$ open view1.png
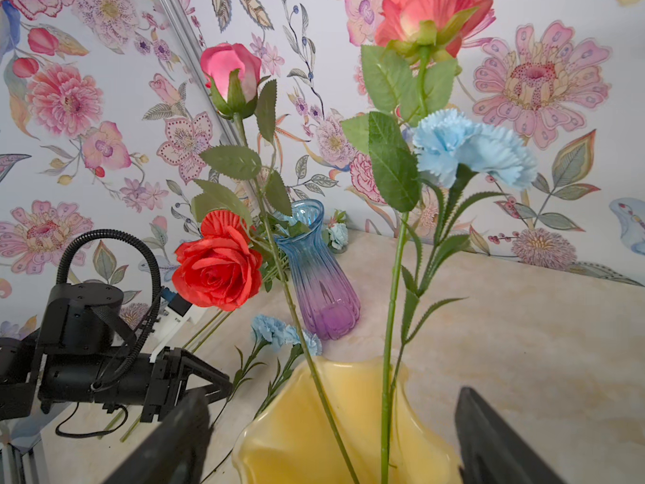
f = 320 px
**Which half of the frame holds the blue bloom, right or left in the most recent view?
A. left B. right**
B

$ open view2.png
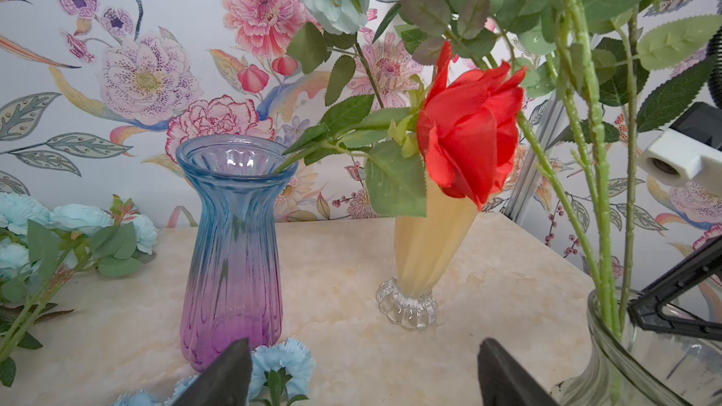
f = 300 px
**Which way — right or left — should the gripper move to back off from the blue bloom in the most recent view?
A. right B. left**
A

